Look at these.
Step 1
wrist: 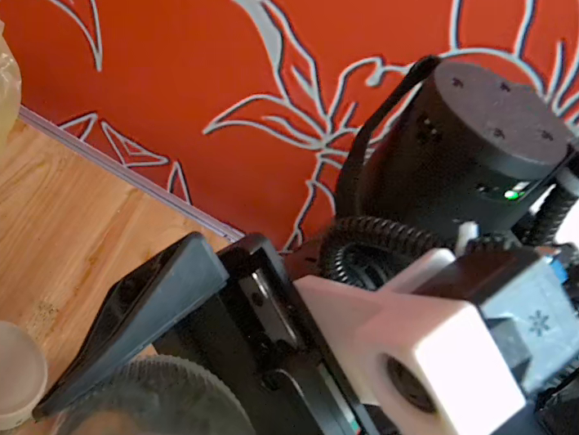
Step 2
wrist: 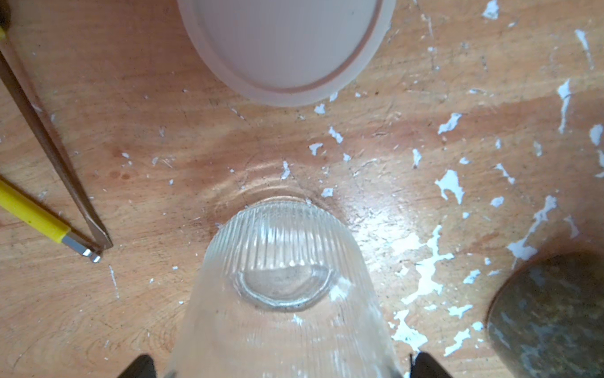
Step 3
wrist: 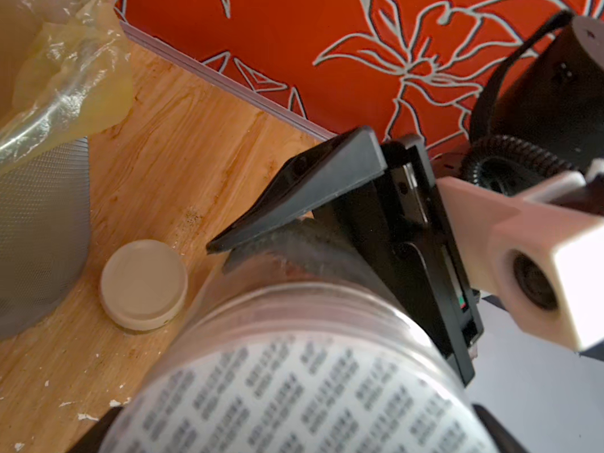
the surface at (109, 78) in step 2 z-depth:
0.129 m
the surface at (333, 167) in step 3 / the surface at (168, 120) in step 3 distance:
0.485 m
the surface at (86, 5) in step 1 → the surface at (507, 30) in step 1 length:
0.474 m
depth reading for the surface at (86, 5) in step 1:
0.699 m
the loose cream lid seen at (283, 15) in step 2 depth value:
0.115 m
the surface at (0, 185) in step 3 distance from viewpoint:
0.214 m
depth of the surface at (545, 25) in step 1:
0.676 m
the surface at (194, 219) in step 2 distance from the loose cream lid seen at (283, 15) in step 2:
0.099 m
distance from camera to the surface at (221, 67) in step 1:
0.728 m
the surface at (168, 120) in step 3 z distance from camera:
0.576 m
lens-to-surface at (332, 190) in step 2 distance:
0.155 m
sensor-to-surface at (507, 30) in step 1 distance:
0.681 m
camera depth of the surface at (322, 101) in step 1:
0.742 m
